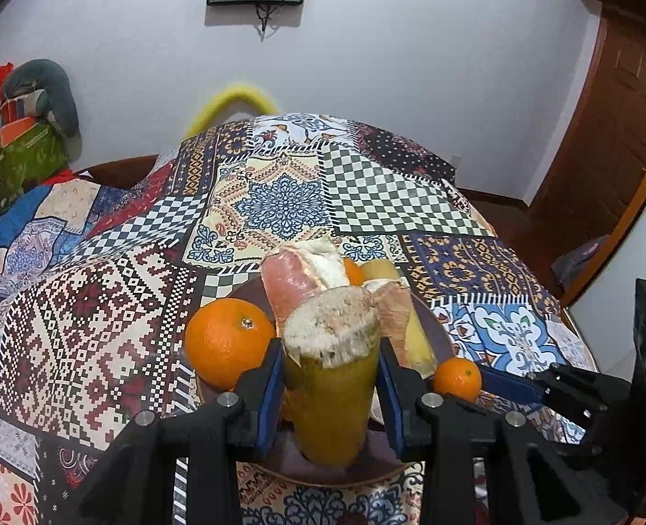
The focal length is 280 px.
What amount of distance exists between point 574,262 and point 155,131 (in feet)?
7.651

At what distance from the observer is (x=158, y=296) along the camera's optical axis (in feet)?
0.697

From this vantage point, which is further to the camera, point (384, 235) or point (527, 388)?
point (384, 235)

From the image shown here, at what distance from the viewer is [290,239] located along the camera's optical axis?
0.326 m

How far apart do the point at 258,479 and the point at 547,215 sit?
229.2 centimetres

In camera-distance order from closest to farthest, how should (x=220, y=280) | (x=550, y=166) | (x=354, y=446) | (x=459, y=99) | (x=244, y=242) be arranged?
(x=354, y=446)
(x=220, y=280)
(x=244, y=242)
(x=459, y=99)
(x=550, y=166)

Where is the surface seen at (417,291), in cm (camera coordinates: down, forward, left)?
(2.8, 27.4, -9.5)

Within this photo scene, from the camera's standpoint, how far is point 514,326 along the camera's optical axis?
26.1 centimetres

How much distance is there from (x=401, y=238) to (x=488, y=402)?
219 mm

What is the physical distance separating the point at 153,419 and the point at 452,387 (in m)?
0.160

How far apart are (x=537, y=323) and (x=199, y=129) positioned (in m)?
1.425

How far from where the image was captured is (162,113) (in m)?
1.046

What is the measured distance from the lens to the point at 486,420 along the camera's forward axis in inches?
2.48

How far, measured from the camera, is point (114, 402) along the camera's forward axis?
138 mm

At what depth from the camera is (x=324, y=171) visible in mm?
427

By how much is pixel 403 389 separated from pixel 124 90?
4.973 ft

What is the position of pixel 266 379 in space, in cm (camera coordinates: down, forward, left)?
(3.8, 8.7, 1.9)

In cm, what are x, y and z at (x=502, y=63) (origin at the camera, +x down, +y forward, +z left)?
(-114.2, 106.2, -99.7)

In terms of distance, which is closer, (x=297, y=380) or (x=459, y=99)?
(x=297, y=380)

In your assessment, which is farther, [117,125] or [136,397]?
[117,125]

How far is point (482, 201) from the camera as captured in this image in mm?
1805

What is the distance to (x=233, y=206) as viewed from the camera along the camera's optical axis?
14.19 inches

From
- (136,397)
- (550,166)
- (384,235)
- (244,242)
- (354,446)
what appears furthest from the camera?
(550,166)
